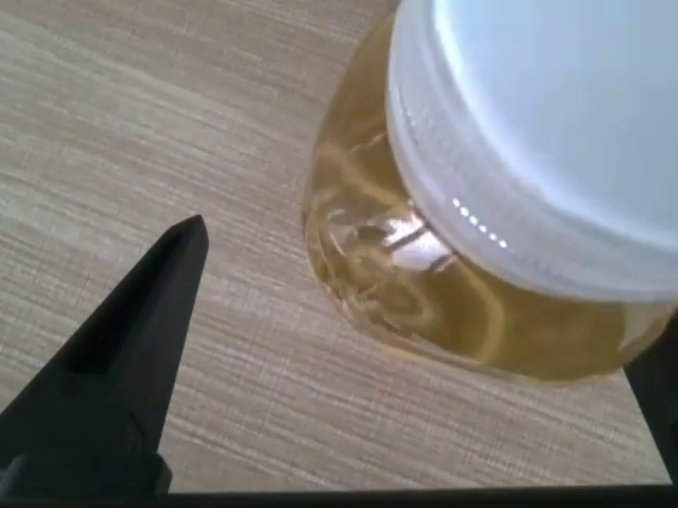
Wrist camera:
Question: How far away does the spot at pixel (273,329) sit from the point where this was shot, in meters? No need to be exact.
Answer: 0.20 meters

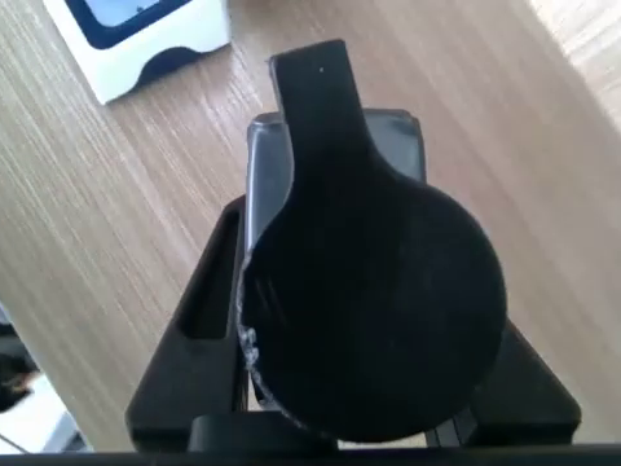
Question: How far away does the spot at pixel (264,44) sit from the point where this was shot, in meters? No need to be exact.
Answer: 0.33 meters

